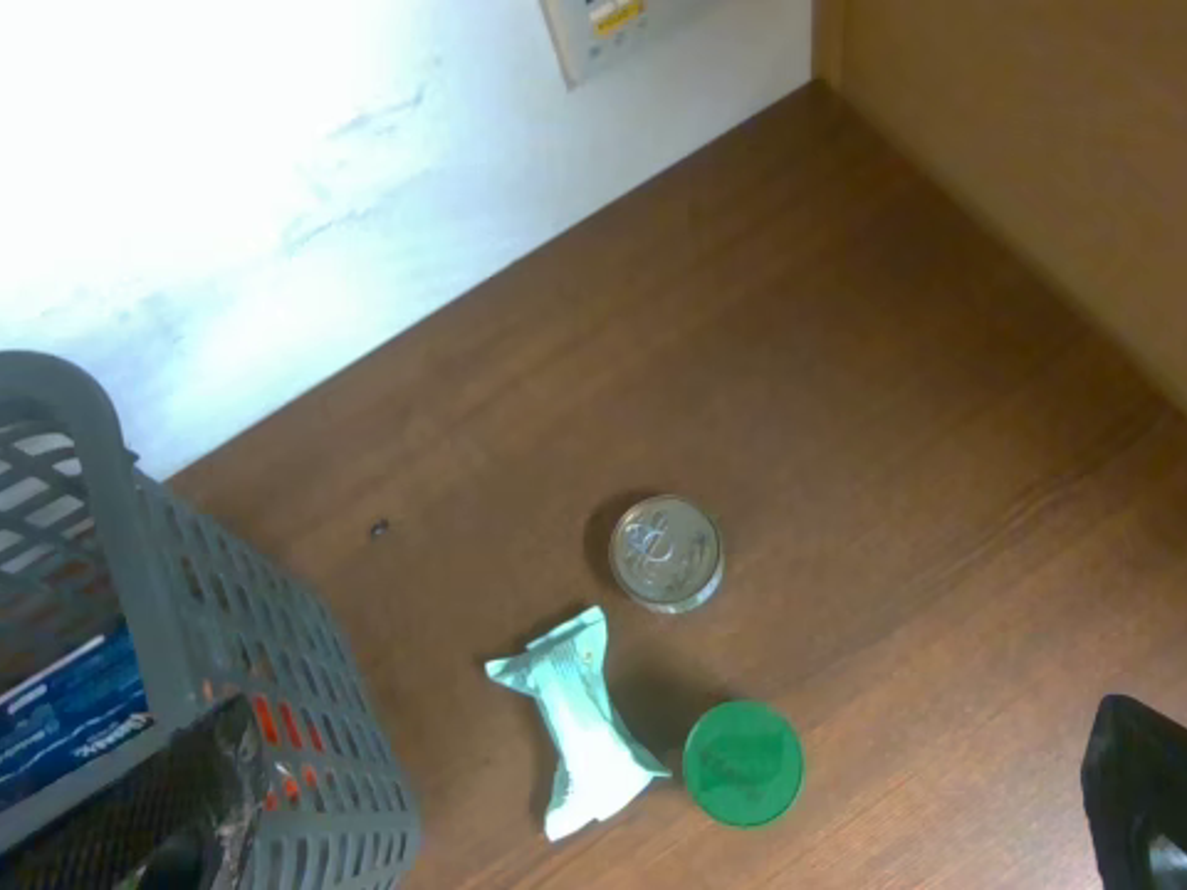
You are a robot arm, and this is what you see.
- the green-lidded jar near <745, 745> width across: 6.4 centimetres.
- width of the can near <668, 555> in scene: 7.7 centimetres.
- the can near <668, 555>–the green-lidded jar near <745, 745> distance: 14.1 centimetres.
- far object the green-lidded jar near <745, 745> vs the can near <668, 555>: The can.
